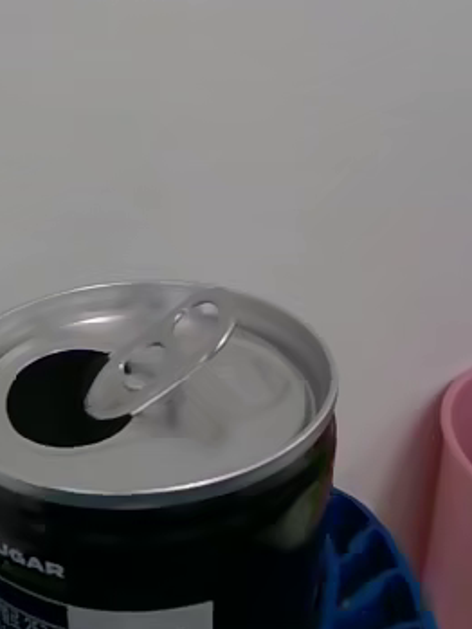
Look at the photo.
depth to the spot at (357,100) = 272 mm
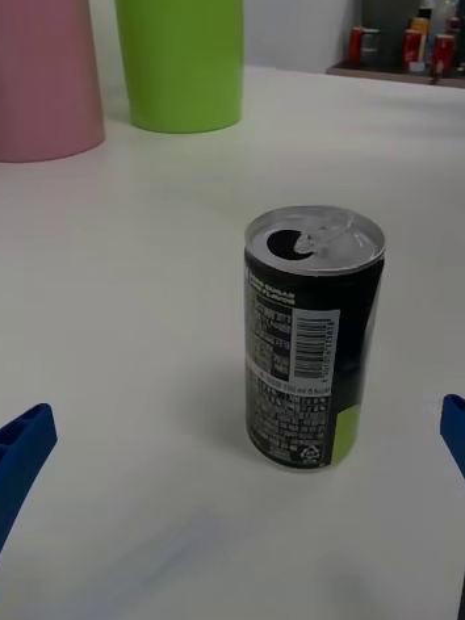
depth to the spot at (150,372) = 282 mm
